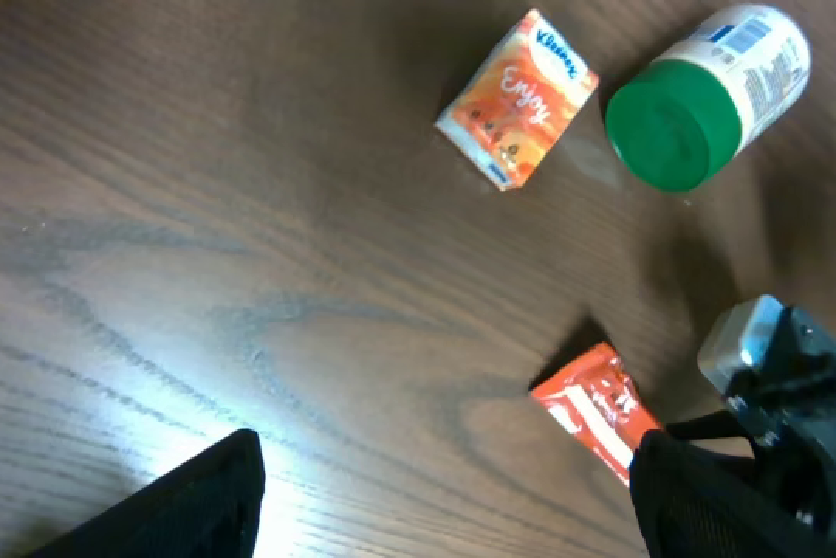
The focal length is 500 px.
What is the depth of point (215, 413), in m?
0.235
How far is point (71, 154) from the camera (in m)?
0.212
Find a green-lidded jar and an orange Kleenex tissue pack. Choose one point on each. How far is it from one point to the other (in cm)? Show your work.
Green-lidded jar: pixel (717, 87), depth: about 23.6 cm
Orange Kleenex tissue pack: pixel (508, 117), depth: about 24.0 cm
Gap across the image: about 9.9 cm
Depth gap = 24.0 - 23.6 = 0.4 cm
Distance = sqrt(gap across the image^2 + depth gap^2) = sqrt(9.9^2 + 0.4^2) = 9.9 cm
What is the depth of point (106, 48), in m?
0.214
